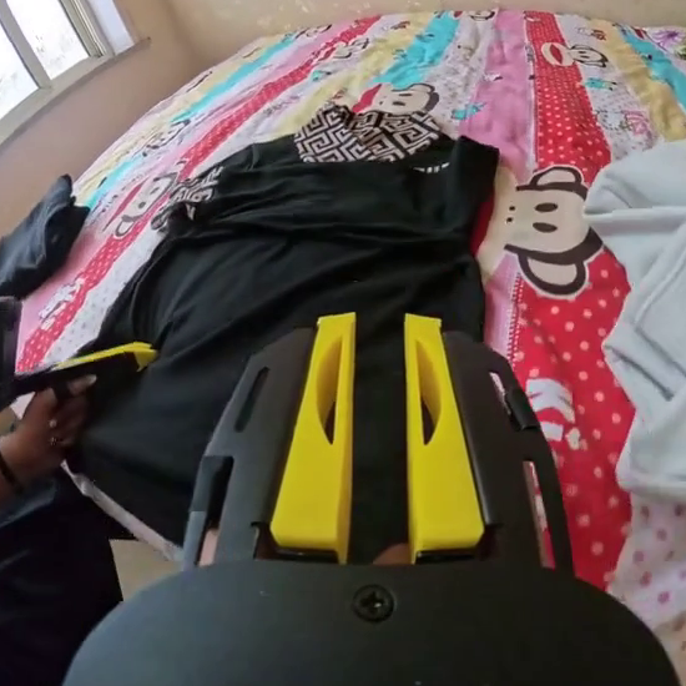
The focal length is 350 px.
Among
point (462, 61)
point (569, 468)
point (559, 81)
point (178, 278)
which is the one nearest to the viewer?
point (569, 468)

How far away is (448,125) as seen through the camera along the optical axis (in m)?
0.46

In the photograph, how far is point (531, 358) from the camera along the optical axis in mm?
234

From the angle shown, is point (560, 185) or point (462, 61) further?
point (462, 61)

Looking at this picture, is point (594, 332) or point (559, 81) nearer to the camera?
point (594, 332)

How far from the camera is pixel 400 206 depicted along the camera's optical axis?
37.5 centimetres

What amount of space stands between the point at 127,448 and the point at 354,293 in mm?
250

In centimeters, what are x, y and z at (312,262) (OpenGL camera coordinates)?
(-3.3, 8.4, -35.8)

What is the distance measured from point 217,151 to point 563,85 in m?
0.69

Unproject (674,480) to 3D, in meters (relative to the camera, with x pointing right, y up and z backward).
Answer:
(0.144, -0.063, -0.103)

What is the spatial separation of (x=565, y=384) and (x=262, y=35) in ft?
6.38

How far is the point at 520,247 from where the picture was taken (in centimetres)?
30.8

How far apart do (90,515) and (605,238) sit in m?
0.70

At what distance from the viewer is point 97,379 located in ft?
1.09

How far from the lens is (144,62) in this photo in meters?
1.25

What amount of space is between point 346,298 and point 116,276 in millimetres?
377

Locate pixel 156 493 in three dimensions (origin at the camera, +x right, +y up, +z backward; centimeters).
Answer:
(-15.4, -12.2, -25.0)

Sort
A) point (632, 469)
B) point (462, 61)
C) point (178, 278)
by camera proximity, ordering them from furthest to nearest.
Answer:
point (462, 61)
point (178, 278)
point (632, 469)

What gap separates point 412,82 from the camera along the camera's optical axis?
581 millimetres

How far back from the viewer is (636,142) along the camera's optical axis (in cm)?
33.6

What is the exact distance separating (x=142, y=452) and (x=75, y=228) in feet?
2.11

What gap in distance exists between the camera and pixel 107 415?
319mm
